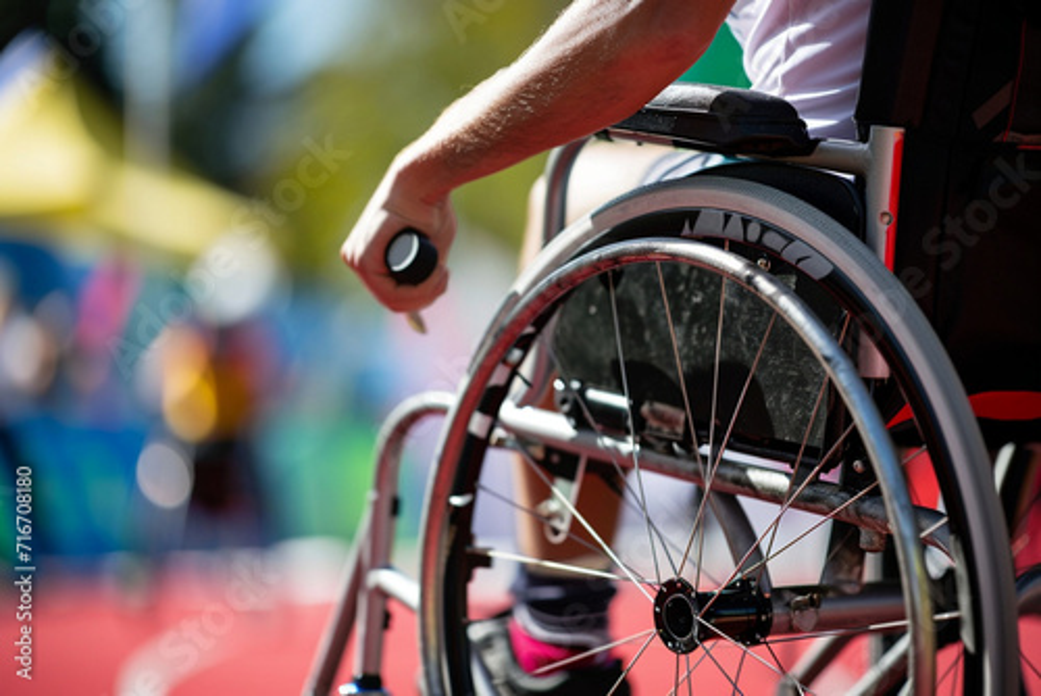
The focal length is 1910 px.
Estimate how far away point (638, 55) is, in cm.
126.4
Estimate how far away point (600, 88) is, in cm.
128.6
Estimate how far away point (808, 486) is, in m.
1.280
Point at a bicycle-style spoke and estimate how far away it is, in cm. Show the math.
Position in the image: (631, 424)
Edges: (608, 274), (658, 582)
Apparent size = sqrt((658 - 608)^2 + (582 - 274)^2) = 312 px
True size: about 22.7 cm
Distance = focal length * true size / apparent size = 1910 * 22.7 / 312 = 139.0 cm
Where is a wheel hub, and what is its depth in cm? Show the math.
Position in the image: (711, 613)
Edges: (654, 615), (771, 613)
Apparent size = sqrt((771 - 654)^2 + (615 - 613)^2) = 117 px
True size: about 7.7 cm
Distance = focal length * true size / apparent size = 1910 * 7.7 / 117 = 125.7 cm
